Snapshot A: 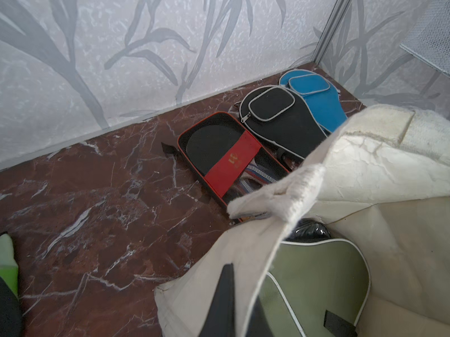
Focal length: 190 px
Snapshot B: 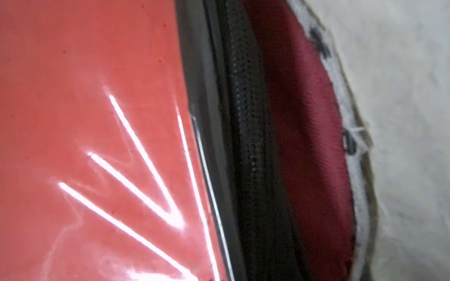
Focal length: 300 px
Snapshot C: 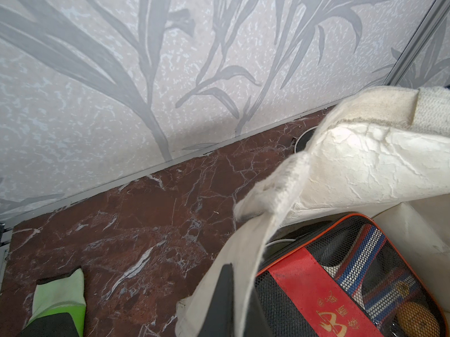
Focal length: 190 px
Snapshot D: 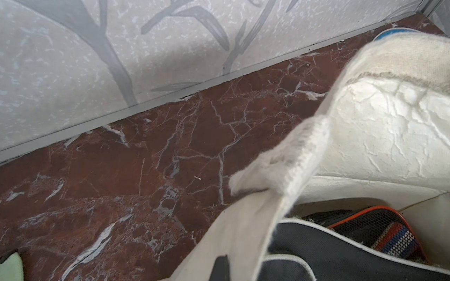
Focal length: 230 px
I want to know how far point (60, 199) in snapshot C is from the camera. 46.2 centimeters
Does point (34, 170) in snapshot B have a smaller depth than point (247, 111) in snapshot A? yes
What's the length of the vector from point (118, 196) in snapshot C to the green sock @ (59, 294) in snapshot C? 18.2 centimeters
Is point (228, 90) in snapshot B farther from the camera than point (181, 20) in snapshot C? no
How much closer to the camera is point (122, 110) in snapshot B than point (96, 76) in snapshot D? 28.7 centimeters
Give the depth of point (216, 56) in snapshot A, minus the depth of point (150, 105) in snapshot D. 8.6 centimeters
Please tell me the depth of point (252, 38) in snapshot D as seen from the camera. 47.2 centimeters
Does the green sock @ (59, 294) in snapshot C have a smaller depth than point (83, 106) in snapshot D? yes
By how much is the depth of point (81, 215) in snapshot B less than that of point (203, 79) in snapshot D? 38.2 centimeters
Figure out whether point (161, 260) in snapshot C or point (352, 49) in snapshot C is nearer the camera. point (161, 260) in snapshot C
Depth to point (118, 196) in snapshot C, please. 44.4 centimeters
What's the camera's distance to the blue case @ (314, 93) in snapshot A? 58.2 centimeters
